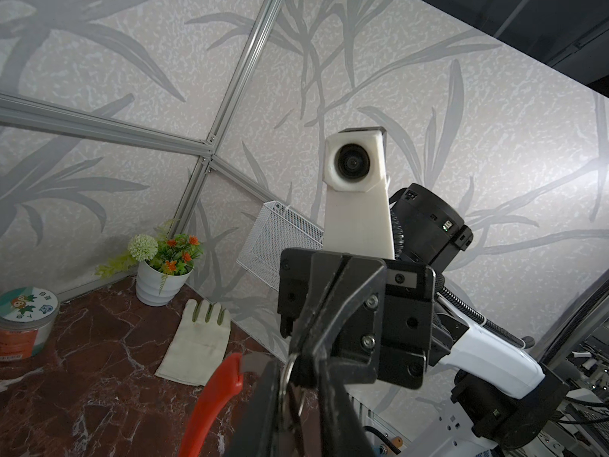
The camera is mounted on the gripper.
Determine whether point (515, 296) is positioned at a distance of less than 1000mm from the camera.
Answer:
yes
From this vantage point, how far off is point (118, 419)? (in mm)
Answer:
Roughly 445mm from the viewpoint.
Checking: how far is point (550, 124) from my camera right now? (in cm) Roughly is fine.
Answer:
Its depth is about 59cm.
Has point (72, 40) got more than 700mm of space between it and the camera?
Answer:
no
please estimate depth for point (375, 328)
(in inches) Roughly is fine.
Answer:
I'd say 6in.
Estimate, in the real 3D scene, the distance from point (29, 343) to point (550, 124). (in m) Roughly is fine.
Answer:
Just about 1.12m.
